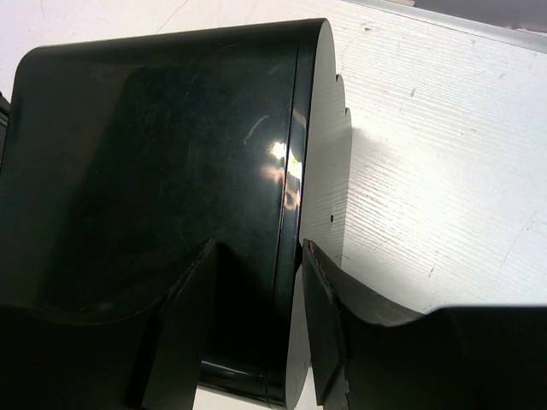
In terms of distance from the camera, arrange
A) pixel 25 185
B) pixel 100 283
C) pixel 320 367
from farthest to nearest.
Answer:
pixel 25 185
pixel 100 283
pixel 320 367

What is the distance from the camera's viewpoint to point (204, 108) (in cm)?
15.5

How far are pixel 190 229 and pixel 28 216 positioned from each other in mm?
105

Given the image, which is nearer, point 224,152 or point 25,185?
point 224,152

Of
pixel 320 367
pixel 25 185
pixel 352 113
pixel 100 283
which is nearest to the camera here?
pixel 320 367

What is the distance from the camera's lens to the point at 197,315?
0.109 meters

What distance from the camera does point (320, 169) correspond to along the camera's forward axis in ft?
0.556

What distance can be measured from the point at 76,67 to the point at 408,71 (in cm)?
26.9

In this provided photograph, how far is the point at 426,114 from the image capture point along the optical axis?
299mm

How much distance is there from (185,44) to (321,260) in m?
0.125

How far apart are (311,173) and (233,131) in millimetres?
40

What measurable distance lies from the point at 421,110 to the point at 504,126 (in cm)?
6.8

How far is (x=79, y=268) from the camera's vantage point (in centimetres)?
17.0

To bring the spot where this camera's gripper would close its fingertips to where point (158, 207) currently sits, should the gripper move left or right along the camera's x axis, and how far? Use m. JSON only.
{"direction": "left", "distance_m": 0.048}

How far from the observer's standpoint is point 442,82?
0.298 m

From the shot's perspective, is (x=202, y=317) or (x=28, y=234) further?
(x=28, y=234)

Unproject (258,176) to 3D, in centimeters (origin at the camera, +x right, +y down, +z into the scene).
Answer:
(-0.7, -1.4, 14.3)

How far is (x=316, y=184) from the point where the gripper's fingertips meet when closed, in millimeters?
42

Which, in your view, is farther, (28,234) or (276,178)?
(28,234)

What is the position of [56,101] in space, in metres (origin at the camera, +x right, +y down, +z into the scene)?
(-0.122, -0.061, 0.187)

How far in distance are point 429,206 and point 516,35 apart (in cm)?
16.3

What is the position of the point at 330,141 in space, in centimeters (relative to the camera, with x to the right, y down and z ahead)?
(3.2, -3.9, 19.2)

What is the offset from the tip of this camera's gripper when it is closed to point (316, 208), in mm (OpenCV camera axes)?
(28, -17, 19)

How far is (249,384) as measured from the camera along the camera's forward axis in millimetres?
138

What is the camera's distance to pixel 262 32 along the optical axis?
15.2 cm

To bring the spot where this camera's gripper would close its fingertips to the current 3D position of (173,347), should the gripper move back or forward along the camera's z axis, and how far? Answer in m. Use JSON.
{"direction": "back", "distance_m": 0.065}

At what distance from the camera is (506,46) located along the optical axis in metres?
0.284
